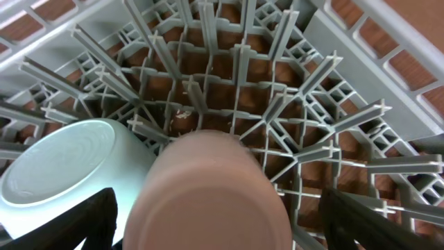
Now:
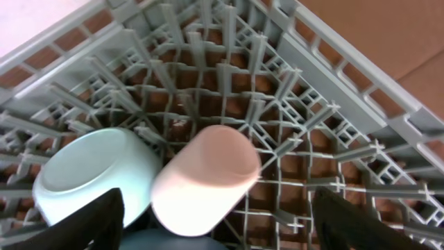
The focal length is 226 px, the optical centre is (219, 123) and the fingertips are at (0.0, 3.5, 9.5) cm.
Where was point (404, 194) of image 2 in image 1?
out of view
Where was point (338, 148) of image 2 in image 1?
[372, 156]
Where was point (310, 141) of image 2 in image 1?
[338, 145]
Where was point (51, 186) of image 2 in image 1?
[14, 196]
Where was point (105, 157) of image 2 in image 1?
[87, 159]
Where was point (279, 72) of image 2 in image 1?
[305, 60]
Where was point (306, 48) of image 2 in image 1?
[345, 30]
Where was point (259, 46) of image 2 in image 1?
[286, 25]
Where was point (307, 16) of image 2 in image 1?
out of view
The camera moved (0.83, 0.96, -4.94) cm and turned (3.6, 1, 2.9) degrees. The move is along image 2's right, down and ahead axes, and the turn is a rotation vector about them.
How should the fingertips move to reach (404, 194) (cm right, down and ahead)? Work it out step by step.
Same point in image 1: out of view, so can't triangulate
Estimated depth ≈ 23.9 cm
Right of the camera ≈ 19.8 cm
Down from the camera ≈ 7.5 cm
Offset = (right, down, depth) - fingertips = (19.8, 7.5, 23.9) - (0.0, 3.5, 9.5) = (19.8, 4.0, 14.4) cm
Between the fingers? no
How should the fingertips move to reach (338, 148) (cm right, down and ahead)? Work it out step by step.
Same point in image 1: (372, 156)
Lens distortion: small
With the camera's turn undone = (372, 156) rotated by (-3.6, -1, -2.9) degrees = (370, 162)
Shift in x = 370 - 338 = 32 px
Pixels from centre = 370 - 219 = 151 px
Depth = (focal length × move right - pixels from centre × move ahead) / shift = (226 × 0.83 - 151 × (-4.94)) / 32 = (187.58 - (-745.94)) / 32 = 933.52 / 32 = 29.2 cm
Right of the camera = (x - centre x) × depth / focal length = (338 - 219) × 29.2 / 226 = 15.4 cm
Down from the camera = (y - centre y) × depth / focal length = (148 - 123) × 29.2 / 226 = 3.2 cm
Offset = (right, down, depth) - fingertips = (15.4, 3.2, 29.2) - (0.0, 3.5, 9.5) = (15.4, -0.3, 19.7) cm
Between the fingers? no
